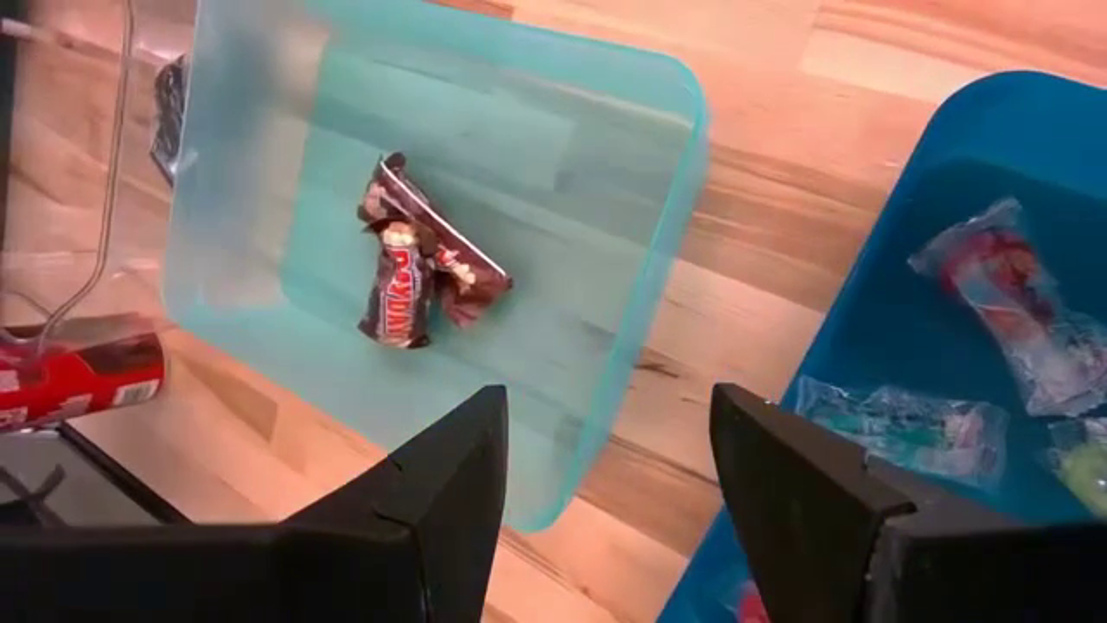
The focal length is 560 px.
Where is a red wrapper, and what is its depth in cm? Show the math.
Pixel: (471, 282)
Edge pixels: (374, 177), (488, 307)
Size in the image = sqrt((488 - 374)**2 + (307 - 177)**2) = 173 px
True size ~ 9.1 cm
Depth = focal length * true size / size in the image = 560 * 9.1 / 173 = 29.5 cm
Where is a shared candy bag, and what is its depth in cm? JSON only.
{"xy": [978, 258], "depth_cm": 20.3}
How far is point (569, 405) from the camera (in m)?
0.285
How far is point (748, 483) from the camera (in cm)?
8.8
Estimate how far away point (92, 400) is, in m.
0.366
